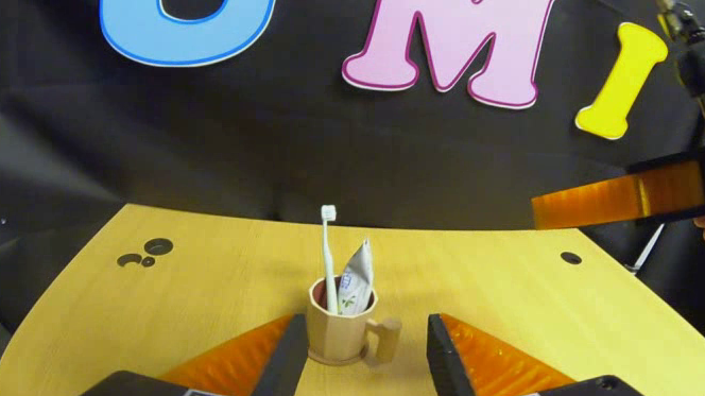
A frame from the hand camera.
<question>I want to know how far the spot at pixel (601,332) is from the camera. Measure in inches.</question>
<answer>~17.3 in</answer>
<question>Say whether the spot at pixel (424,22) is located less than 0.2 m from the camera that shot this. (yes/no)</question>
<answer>no</answer>
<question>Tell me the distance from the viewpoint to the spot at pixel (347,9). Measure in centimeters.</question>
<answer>~41.1 cm</answer>
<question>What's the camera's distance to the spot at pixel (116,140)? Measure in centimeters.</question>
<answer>~50.4 cm</answer>
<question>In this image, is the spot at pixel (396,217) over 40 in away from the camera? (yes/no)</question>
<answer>no</answer>
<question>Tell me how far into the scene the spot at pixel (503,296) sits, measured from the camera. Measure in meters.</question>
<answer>~0.541 m</answer>
